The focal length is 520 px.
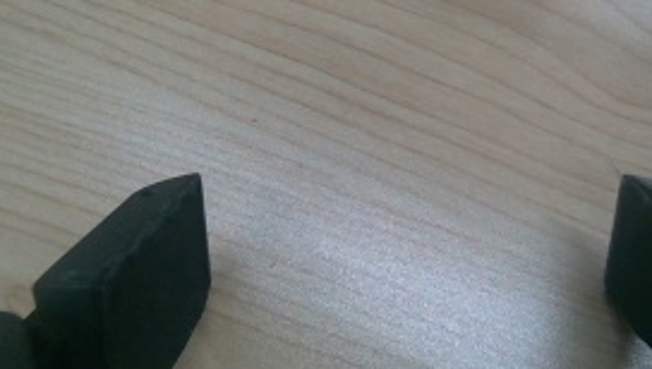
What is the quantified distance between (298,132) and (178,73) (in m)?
0.036

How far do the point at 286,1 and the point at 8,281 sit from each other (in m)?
0.093

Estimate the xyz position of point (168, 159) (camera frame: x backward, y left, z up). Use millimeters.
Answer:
(-121, 35, 6)

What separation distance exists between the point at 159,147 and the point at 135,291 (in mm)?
60

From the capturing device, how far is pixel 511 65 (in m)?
0.127

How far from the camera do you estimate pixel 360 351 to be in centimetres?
9.8

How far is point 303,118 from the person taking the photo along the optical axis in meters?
0.123

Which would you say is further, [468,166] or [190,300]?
[468,166]

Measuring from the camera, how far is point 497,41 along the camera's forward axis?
0.427ft

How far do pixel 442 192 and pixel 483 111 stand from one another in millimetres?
24

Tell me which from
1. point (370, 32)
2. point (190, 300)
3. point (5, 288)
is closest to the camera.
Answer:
point (190, 300)

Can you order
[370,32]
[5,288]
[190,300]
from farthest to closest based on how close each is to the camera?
1. [370,32]
2. [5,288]
3. [190,300]

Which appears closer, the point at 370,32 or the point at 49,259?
the point at 49,259

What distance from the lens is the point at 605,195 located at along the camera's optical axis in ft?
0.358

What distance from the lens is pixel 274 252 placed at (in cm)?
10.8

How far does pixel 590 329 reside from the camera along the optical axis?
0.097 metres

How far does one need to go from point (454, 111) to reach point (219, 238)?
61mm

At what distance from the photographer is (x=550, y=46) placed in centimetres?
12.9

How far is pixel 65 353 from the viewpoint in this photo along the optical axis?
63mm

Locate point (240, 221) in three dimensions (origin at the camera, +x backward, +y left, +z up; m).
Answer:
(-0.112, 0.018, -0.008)

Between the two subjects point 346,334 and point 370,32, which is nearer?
point 346,334

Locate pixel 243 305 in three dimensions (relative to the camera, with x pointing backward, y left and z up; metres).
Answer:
(-0.104, 0.016, -0.024)

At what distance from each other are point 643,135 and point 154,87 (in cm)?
11.7
